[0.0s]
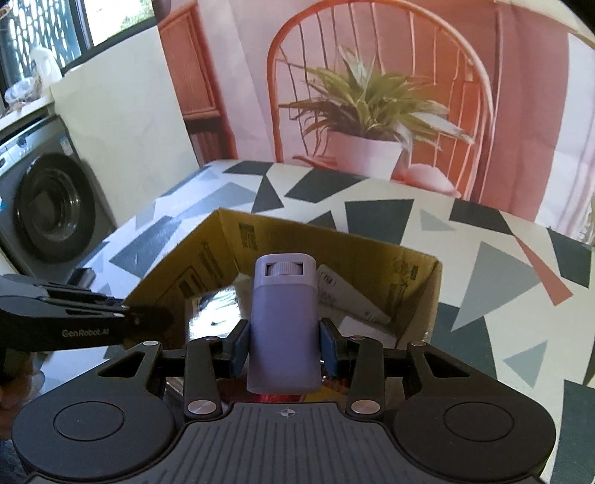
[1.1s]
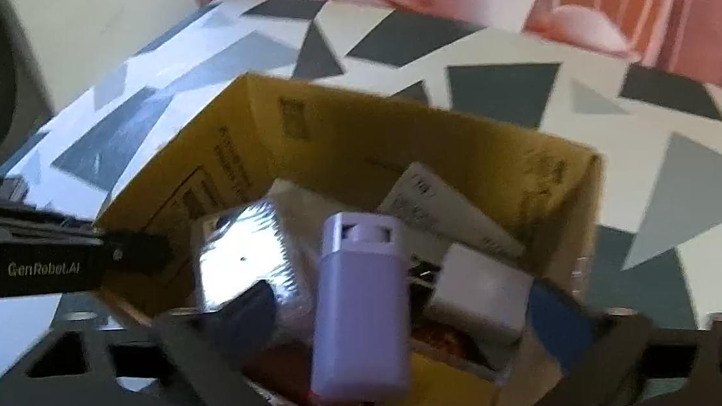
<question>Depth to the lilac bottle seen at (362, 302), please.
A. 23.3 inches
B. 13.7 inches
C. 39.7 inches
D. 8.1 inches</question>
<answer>D</answer>
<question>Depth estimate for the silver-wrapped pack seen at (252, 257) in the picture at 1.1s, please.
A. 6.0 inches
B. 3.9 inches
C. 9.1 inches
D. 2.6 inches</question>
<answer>C</answer>
